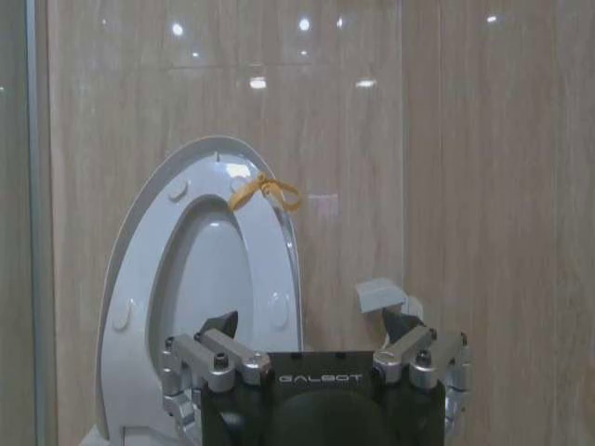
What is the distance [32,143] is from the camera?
2.893ft

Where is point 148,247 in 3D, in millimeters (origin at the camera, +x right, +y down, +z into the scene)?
(-309, 34, 606)

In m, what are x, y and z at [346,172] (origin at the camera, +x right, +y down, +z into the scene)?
(0.139, -0.121, 0.905)

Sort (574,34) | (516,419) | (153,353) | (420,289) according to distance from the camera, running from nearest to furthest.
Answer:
(574,34)
(516,419)
(153,353)
(420,289)

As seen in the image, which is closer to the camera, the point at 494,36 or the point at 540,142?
the point at 540,142

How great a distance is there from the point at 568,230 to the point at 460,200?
0.235m

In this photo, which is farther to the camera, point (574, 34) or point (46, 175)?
point (46, 175)

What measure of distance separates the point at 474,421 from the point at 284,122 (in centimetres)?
71.8

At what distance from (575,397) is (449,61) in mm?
479

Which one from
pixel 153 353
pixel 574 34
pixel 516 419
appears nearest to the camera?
pixel 574 34

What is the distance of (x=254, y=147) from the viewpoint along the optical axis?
90.9 cm

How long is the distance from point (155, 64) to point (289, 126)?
17.06 inches

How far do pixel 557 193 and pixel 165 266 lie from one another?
635 millimetres

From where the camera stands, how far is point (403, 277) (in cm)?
88.7

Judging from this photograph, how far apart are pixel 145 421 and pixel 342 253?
0.584 m

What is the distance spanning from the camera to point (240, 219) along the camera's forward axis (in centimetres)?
60.8

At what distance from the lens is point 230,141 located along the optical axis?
26.31 inches

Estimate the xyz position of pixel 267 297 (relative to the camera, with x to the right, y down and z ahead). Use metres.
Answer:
(-0.061, 0.101, 0.558)

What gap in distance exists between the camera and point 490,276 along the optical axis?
467 mm

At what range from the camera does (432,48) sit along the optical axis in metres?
0.680

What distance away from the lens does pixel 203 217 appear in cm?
65.0

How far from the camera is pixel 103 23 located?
0.912m

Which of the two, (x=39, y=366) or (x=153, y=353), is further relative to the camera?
(x=39, y=366)
